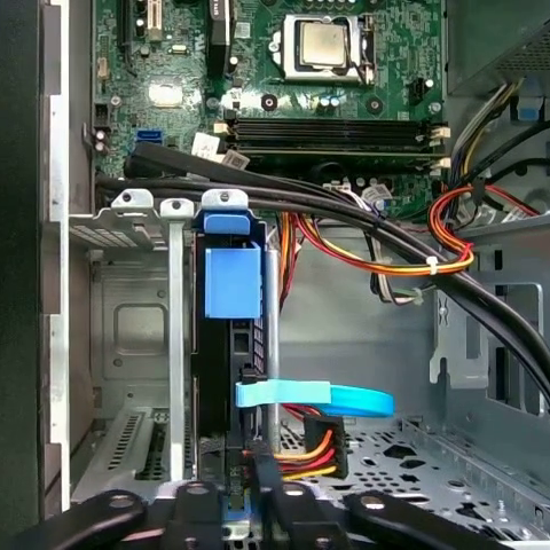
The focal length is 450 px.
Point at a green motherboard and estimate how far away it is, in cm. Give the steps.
Location: (155, 85)
Edge pixels: (95, 88), (441, 88)
Span in pixels = 441 - 95 = 346 px
Actual span ≈ 24.5 cm
Distance from the camera = focal length × actual span / span in pixels = 450 × 24.5 / 346 = 31.9 cm
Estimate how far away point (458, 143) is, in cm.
32.0
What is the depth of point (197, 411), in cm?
17.4
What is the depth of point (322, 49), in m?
0.310
